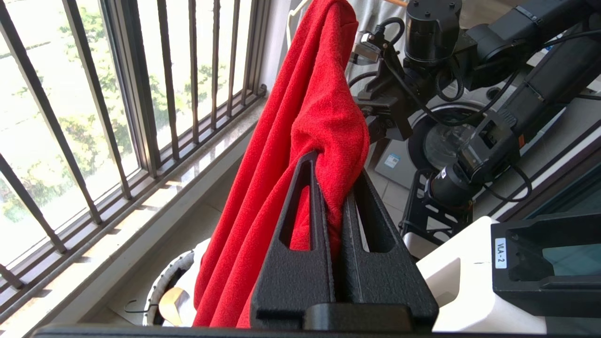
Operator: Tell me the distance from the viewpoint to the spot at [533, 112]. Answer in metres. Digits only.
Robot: 0.517
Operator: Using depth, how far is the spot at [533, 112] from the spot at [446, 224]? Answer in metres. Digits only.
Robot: 0.271
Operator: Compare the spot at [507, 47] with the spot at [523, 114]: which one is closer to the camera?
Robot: spot at [507, 47]
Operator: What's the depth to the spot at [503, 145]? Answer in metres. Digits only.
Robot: 0.562
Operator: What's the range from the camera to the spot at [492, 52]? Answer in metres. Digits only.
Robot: 0.394
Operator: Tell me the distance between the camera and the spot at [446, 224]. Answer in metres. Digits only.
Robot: 0.666
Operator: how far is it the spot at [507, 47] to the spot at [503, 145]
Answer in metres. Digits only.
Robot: 0.229
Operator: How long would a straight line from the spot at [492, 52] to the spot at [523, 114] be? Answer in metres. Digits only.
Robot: 0.200
